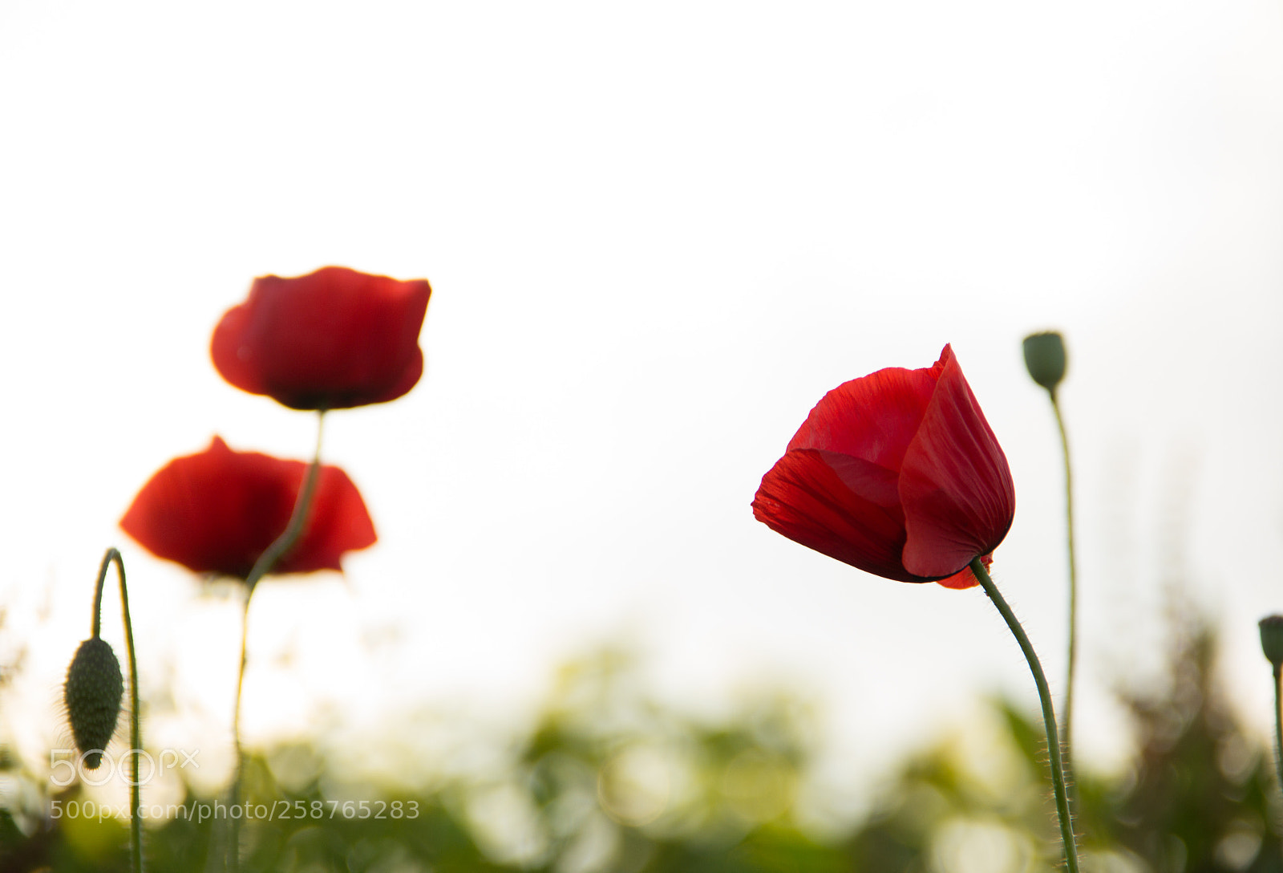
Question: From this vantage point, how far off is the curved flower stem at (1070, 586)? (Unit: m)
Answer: 0.273

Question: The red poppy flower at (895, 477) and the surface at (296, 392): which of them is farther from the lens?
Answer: surface at (296, 392)

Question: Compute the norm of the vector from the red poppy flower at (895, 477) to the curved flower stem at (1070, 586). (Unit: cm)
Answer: 4.1

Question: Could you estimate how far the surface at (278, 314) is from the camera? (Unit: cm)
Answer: 35.4

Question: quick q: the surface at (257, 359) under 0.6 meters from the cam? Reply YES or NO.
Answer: YES

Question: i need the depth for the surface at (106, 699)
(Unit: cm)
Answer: 28.1

